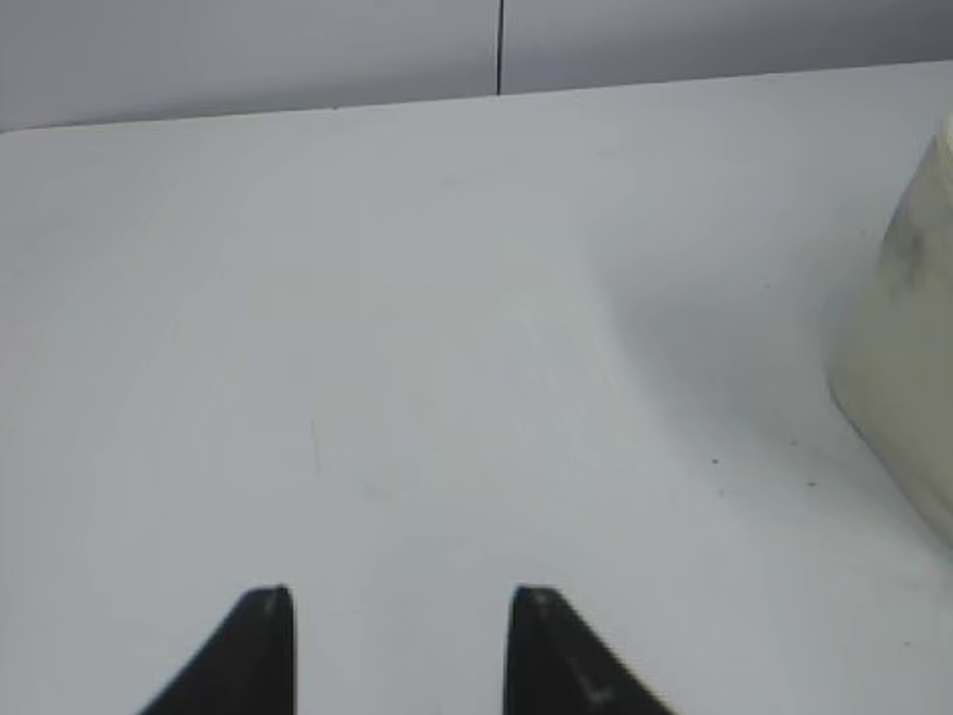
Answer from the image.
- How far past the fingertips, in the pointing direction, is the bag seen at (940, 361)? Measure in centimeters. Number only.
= 26.0
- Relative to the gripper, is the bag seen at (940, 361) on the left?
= no
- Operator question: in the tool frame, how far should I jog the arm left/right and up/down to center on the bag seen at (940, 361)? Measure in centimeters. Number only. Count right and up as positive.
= 21.3, -5.1
